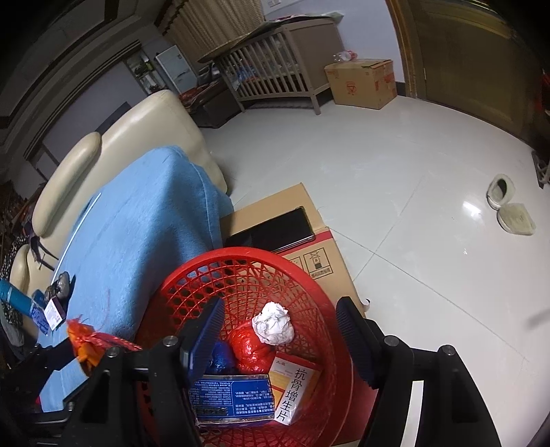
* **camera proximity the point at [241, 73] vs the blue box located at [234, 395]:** blue box located at [234, 395]
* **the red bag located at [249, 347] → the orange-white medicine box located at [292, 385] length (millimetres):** 75
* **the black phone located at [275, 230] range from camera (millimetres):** 370
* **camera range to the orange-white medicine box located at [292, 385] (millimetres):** 190
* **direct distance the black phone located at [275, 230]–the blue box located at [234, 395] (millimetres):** 269
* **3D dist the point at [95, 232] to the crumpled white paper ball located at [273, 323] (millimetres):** 432
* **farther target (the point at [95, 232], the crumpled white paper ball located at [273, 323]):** point at [95, 232]
